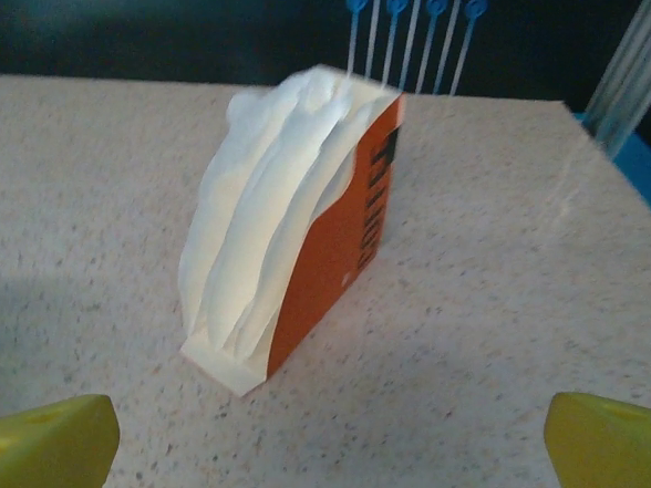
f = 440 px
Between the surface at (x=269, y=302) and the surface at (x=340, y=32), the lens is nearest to the surface at (x=269, y=302).
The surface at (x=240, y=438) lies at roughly 0.20 m from the camera.
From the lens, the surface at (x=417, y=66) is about 0.44 m away.
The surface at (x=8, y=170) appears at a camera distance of 0.33 m.
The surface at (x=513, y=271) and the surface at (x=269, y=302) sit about 0.18 m from each other.
